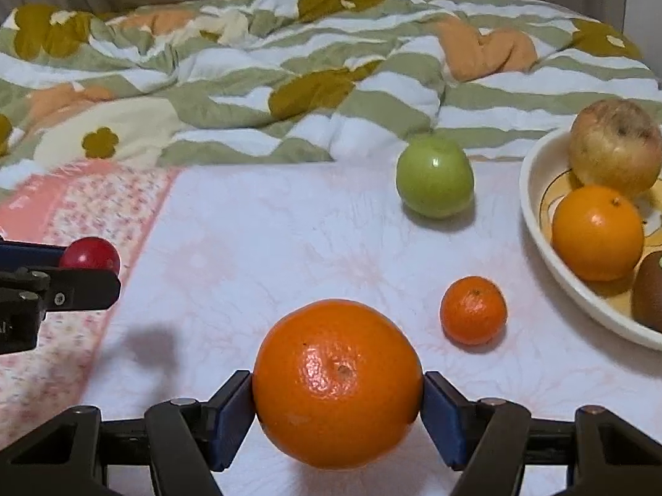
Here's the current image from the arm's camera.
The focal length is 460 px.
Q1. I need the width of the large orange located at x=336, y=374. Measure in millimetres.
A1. 49 mm

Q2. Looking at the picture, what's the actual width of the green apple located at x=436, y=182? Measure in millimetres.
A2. 49 mm

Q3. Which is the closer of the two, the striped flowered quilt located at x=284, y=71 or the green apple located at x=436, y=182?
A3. The green apple

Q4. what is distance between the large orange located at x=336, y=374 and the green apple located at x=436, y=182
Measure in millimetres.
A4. 185 mm

